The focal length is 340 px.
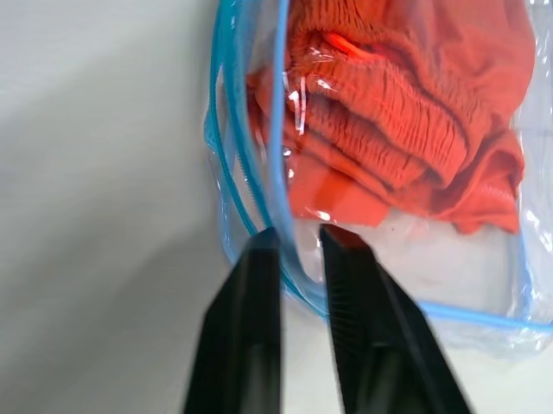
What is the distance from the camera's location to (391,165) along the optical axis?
126mm

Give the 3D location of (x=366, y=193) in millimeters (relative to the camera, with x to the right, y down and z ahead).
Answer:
(37, -5, 134)

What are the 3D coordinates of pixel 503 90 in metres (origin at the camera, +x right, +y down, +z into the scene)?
(0.103, -0.052, 0.150)

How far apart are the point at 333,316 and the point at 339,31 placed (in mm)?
98

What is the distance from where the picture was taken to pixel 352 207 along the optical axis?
0.134 m

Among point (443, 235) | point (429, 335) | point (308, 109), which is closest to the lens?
point (429, 335)

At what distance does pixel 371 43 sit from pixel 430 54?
2.8cm

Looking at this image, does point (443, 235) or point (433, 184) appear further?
point (443, 235)

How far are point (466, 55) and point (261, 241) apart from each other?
12.5 centimetres

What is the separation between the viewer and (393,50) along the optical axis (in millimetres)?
126

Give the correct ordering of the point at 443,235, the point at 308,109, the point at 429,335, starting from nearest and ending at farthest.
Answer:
the point at 429,335
the point at 308,109
the point at 443,235

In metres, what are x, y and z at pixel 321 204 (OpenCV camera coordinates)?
(0.019, -0.001, 0.129)

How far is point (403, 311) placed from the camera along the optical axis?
0.067m

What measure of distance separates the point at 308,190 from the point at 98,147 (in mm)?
82

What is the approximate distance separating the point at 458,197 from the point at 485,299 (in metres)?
0.088

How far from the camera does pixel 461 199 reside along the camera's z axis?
0.147 metres

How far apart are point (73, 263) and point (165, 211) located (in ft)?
0.119

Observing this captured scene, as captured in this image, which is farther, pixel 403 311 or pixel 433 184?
pixel 433 184

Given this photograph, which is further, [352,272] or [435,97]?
[435,97]

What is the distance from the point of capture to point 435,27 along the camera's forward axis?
5.44 inches

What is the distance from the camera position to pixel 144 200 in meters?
0.132

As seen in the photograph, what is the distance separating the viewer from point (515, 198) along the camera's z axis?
0.567ft

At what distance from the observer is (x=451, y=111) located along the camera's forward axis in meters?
0.127
